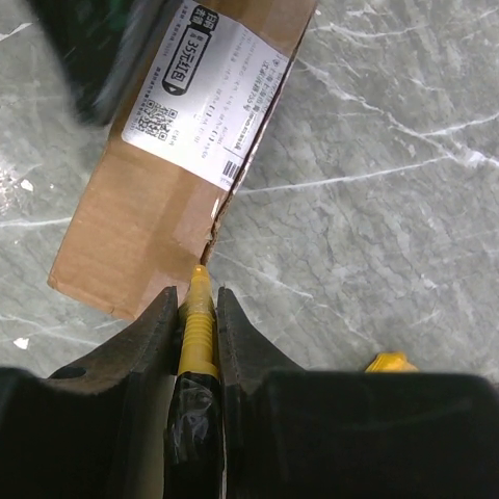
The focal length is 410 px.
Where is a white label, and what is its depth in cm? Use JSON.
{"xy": [209, 88], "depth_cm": 20.1}
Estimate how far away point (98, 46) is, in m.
0.157
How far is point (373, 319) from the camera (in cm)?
32.0
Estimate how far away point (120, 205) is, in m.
0.202
